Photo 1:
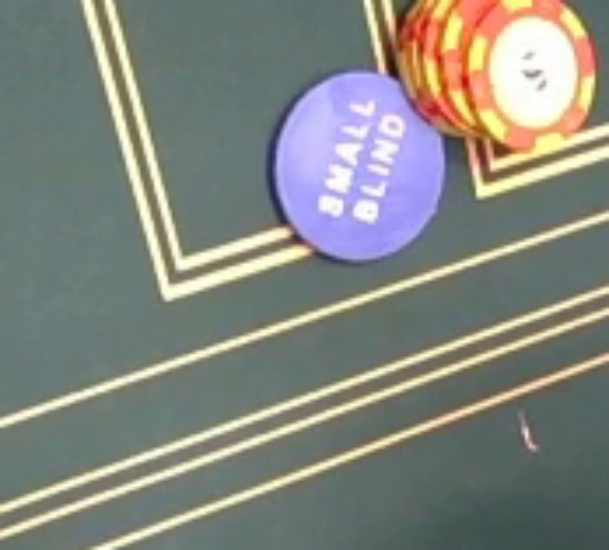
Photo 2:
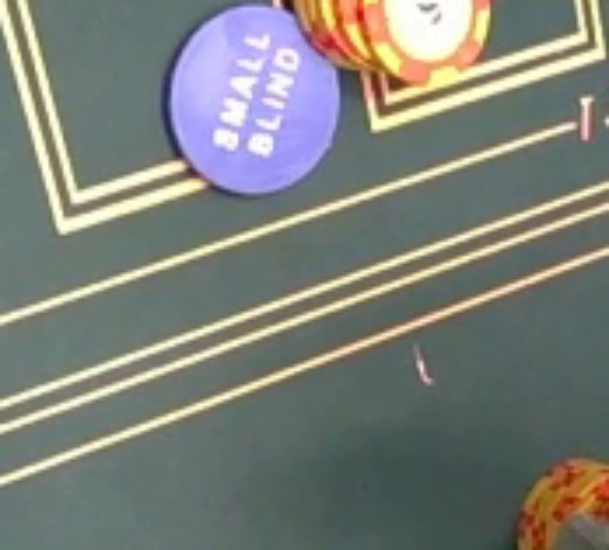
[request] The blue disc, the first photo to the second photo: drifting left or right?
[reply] Left
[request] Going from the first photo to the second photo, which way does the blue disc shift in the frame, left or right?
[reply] Left
